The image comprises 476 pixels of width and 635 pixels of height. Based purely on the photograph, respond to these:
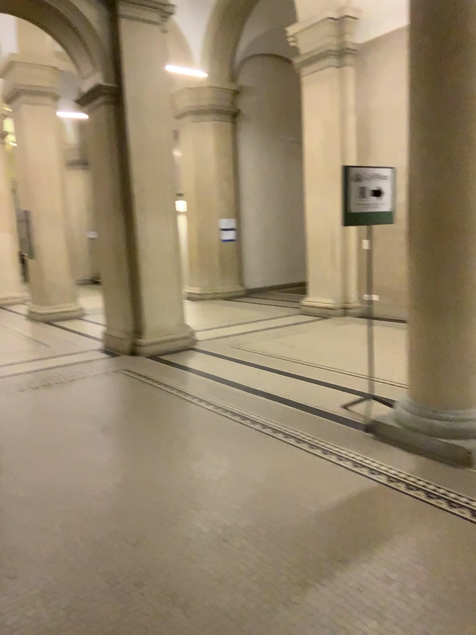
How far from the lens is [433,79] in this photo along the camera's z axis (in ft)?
10.1

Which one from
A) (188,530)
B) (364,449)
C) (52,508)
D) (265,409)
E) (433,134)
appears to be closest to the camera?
(188,530)

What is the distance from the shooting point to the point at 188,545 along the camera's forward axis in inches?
95.0

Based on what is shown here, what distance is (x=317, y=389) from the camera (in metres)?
4.69

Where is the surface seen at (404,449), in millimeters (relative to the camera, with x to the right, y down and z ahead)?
(1060, 877, 3348)

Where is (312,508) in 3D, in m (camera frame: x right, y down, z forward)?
(0.38, 1.00, 2.68)

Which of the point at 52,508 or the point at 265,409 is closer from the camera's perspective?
the point at 52,508

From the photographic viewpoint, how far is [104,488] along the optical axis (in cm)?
301

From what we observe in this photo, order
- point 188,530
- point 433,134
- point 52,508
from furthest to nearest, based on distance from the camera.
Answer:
1. point 433,134
2. point 52,508
3. point 188,530

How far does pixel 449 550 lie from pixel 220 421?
6.72 ft

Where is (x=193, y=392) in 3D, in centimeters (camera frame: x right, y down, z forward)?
(-40, 75, 484)

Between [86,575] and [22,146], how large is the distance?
3.36 metres

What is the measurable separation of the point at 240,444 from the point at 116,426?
104 cm

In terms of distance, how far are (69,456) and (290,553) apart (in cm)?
179

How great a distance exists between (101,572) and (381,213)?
2813 millimetres

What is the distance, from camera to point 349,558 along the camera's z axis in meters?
2.26

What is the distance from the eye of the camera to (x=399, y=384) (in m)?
4.65

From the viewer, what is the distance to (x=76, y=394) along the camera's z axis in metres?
4.93

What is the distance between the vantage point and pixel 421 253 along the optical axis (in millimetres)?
3420

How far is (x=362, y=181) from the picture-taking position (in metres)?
3.63

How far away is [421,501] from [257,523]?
86 centimetres
